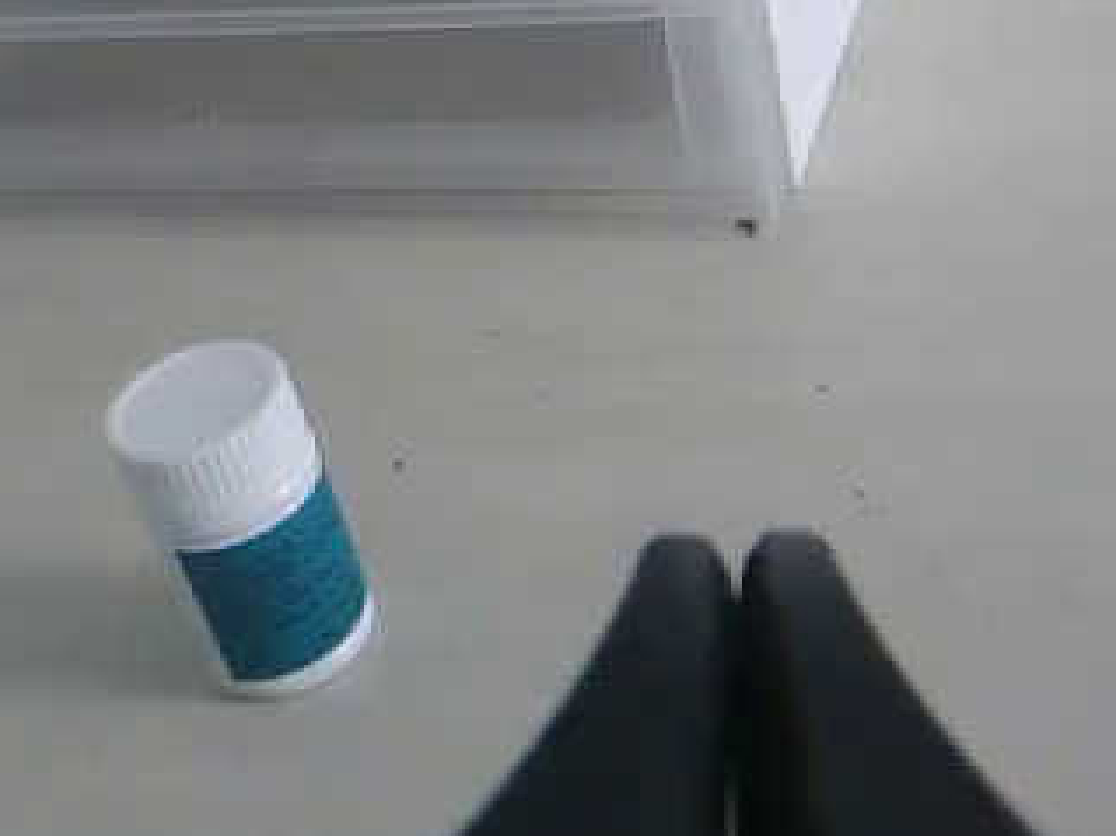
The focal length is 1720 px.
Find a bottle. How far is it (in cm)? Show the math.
Position in the image: (239, 522)
Edges: (171, 354), (330, 673)
Size in pixels = sqrt((330 - 171)**2 + (673 - 354)**2) = 356 px
Actual size ~ 7.7 cm
Distance from the camera = focal length * actual size / size in pixels = 1720 * 7.7 / 356 = 37.2 cm
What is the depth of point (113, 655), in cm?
38.7
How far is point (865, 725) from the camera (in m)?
0.09
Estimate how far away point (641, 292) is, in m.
0.47
